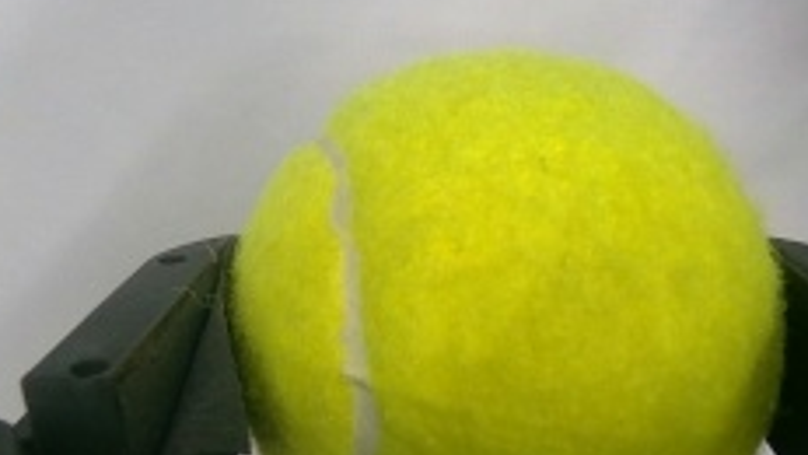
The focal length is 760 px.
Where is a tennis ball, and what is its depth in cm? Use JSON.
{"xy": [512, 327], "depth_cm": 7.5}
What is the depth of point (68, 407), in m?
0.071
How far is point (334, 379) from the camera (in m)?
0.080
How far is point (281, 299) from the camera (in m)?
0.085
